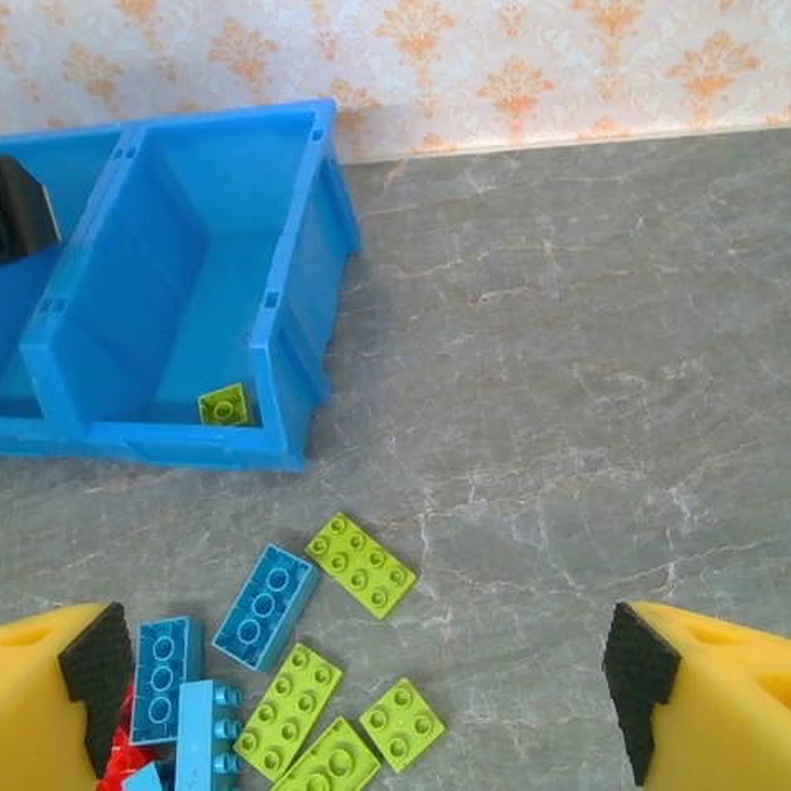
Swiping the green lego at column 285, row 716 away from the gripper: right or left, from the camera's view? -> left
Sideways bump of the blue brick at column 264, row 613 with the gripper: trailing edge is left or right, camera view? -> right
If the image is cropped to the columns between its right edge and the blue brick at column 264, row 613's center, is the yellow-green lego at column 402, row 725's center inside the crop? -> yes
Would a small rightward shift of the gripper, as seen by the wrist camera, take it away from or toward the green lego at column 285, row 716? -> away from
